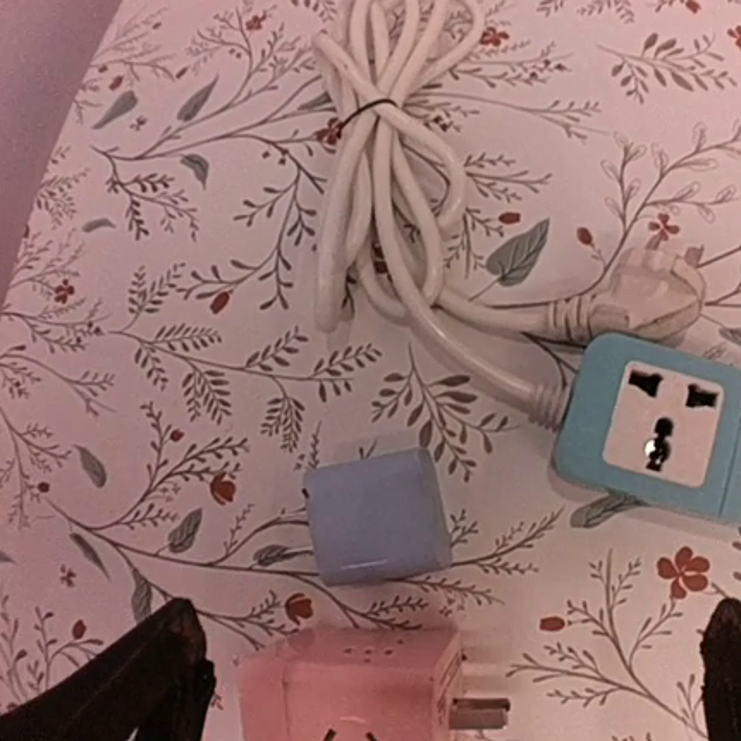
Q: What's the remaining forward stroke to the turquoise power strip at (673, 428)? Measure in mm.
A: Close to 84 mm.
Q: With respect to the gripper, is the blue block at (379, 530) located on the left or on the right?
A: Left, I think.
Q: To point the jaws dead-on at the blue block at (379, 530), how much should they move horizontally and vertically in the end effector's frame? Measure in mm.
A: It's 24 mm left and 44 mm down in the gripper's frame.
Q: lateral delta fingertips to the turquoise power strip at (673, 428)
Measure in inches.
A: Best guess: 2.7 in right.
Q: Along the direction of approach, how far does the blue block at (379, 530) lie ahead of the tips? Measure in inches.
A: 3.0 in or so.
